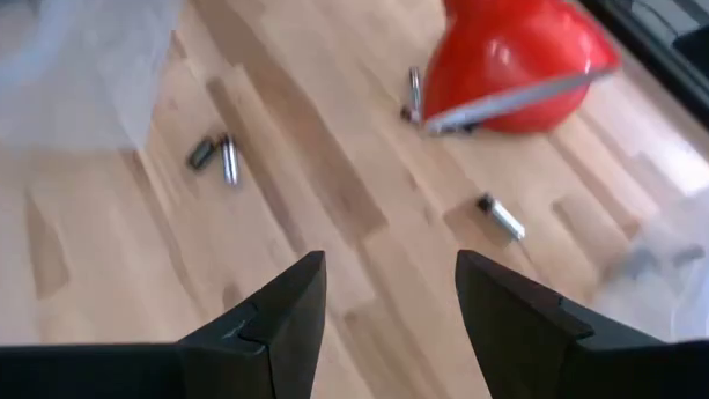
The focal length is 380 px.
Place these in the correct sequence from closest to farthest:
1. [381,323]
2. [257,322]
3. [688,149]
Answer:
1. [257,322]
2. [381,323]
3. [688,149]

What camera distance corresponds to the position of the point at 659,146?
359 mm

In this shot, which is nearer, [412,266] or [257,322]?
[257,322]

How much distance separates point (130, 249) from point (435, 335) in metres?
0.28

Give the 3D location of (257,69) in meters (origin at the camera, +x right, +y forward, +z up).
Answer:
(-0.103, 0.400, 0.138)

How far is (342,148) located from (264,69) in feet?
0.41

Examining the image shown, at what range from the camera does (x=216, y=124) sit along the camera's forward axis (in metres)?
0.38

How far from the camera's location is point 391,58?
0.40 meters

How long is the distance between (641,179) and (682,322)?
129 millimetres

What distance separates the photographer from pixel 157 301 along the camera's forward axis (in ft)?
1.07

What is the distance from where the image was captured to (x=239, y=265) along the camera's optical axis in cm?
33.5

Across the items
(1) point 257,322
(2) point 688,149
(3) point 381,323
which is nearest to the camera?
(1) point 257,322

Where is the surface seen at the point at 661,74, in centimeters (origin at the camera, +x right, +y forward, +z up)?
(31.4, 37.6, 12.8)

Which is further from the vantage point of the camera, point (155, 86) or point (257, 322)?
point (155, 86)

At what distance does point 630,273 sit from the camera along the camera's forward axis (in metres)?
0.32

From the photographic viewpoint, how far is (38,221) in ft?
1.16

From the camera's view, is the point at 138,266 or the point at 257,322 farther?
the point at 138,266

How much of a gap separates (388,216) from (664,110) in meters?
0.30

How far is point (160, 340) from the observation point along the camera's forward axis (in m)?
0.32

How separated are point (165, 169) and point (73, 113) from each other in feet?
0.41

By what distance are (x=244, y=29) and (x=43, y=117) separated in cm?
22.7

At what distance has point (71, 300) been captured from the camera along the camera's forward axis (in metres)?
0.33

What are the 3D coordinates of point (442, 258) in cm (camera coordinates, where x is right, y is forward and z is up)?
(7.8, 33.2, -5.2)
